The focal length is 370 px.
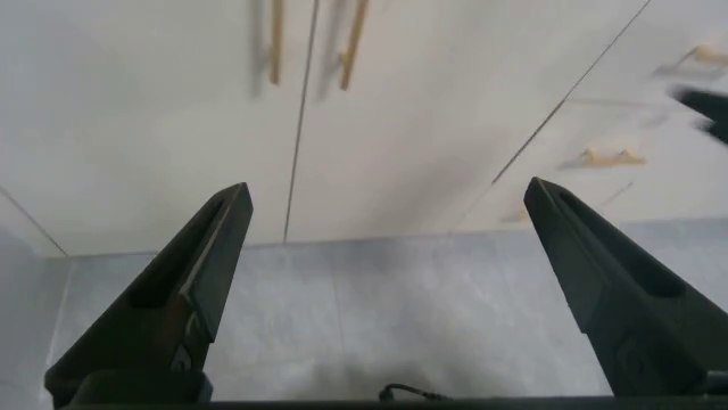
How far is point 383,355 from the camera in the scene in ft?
2.725

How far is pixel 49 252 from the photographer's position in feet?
2.122

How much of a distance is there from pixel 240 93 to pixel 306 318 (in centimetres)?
55.0

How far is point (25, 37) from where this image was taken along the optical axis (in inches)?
13.75

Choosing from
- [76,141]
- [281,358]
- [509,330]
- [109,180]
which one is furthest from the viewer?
[509,330]

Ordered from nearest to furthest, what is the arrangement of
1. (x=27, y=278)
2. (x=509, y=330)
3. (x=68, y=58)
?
(x=68, y=58)
(x=27, y=278)
(x=509, y=330)

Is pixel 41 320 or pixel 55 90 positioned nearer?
pixel 55 90

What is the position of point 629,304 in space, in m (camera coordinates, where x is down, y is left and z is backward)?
(0.021, -0.059, -0.081)

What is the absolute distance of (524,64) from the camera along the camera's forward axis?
1.673ft

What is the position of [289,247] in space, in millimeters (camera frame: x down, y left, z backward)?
(92, 182, -915)

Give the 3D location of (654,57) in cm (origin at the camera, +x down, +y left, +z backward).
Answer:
(-23.5, -44.7, -55.3)

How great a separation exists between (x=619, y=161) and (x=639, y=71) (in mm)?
283

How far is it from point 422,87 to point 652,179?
2.615 feet

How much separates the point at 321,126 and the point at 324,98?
5.3cm

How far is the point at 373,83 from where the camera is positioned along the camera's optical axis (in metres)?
0.486

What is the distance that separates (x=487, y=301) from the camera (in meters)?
0.965

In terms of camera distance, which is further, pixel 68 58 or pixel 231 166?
pixel 231 166

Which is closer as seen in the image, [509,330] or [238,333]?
[238,333]

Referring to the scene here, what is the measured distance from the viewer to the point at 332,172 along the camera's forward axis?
631 mm

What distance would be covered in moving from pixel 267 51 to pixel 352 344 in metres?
0.643

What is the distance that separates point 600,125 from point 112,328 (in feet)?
2.630

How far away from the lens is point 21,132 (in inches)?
17.20

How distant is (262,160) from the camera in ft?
1.869
